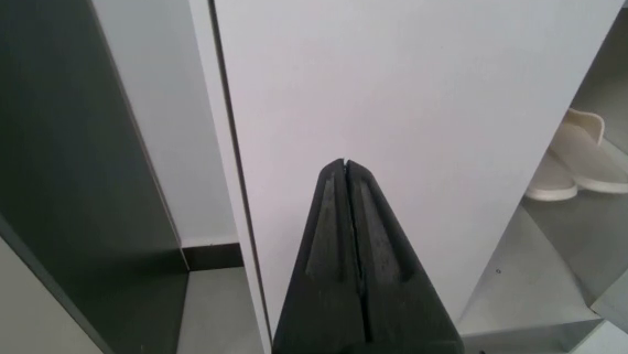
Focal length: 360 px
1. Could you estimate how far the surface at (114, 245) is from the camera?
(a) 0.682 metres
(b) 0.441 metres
b
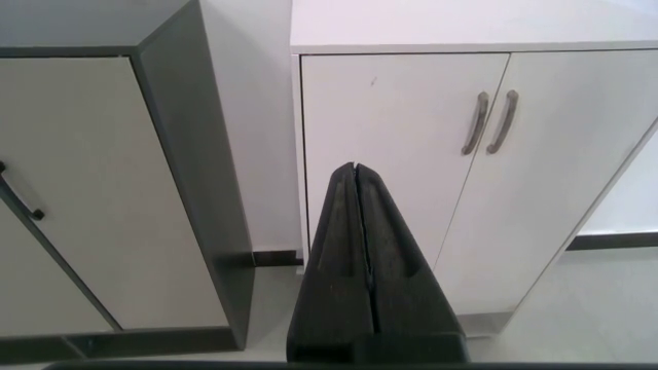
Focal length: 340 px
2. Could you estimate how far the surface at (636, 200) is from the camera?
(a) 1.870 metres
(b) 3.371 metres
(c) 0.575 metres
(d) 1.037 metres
d
